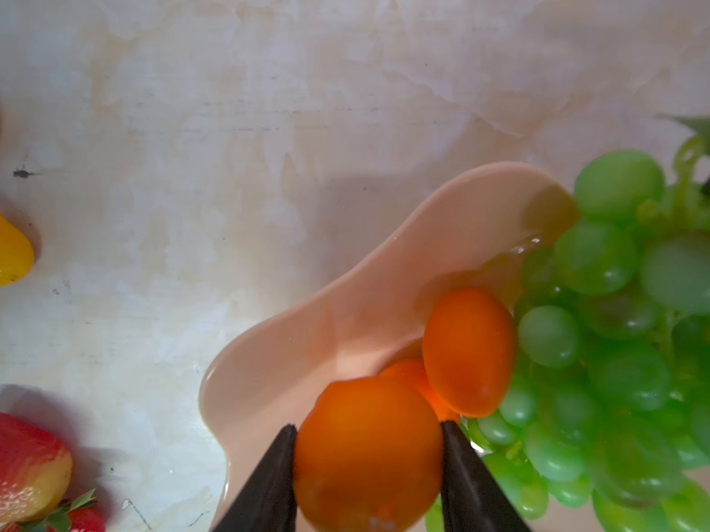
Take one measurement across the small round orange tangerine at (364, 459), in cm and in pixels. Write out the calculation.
Real size ≈ 3.9 cm
Edges: (294, 456), (442, 464)
Size in pixels = √((442 - 294)² + (464 - 456)²) = 148 px
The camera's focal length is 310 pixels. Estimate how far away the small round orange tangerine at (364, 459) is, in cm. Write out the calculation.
Distance = focal length · real size / size in pixels = 310 · 3.9 / 148 = 8.2 cm
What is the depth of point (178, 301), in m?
0.167
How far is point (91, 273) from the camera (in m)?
0.167
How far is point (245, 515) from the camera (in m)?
0.063
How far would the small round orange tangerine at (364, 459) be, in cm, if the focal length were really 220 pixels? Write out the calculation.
Distance = focal length · real size / size in pixels = 220 · 3.9 / 148 = 5.8 cm
